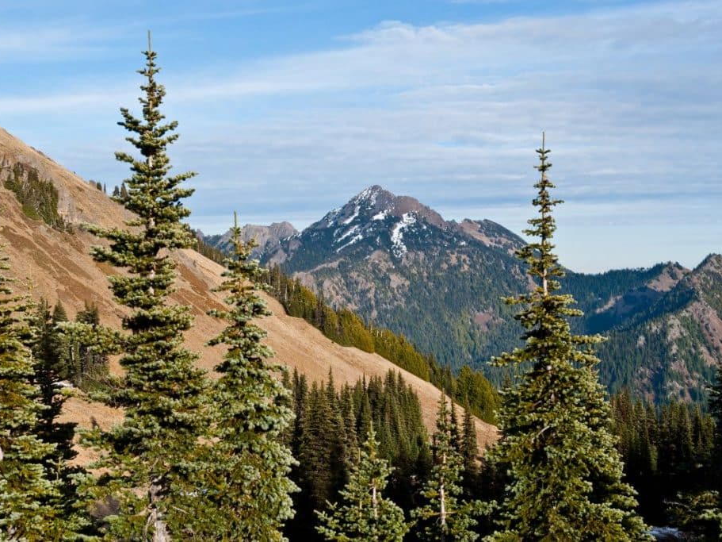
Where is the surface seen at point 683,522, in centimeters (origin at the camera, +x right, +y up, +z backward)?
(2103, -1638, -4116)

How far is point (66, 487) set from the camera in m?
35.1

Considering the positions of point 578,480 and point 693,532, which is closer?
point 578,480

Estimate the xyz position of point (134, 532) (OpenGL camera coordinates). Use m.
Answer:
(-7.05, -8.12, -19.85)

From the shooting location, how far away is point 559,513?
2383cm

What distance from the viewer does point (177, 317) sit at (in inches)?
822

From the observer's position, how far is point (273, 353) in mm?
23885

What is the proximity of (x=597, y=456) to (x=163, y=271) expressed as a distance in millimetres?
17107

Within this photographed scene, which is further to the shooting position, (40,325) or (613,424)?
(40,325)

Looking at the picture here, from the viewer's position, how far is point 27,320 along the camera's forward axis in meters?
28.7

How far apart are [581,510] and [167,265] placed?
56.3 ft

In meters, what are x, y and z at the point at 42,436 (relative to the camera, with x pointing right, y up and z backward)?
(-18.46, -9.56, -37.04)

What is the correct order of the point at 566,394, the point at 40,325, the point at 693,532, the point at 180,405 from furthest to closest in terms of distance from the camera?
1. the point at 40,325
2. the point at 693,532
3. the point at 566,394
4. the point at 180,405

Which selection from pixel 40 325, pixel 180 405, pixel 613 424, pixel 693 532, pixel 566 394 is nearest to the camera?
pixel 180 405

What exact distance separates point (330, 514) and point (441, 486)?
100ft

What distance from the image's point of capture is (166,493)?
2065 centimetres

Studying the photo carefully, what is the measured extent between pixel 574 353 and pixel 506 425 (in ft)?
12.8

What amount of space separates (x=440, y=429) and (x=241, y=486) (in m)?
19.4

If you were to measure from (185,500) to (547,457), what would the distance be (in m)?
13.2

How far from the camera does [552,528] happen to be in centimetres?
2323

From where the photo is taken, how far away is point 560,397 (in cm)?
2430

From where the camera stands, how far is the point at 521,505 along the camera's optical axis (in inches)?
947

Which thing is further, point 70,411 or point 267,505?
point 70,411
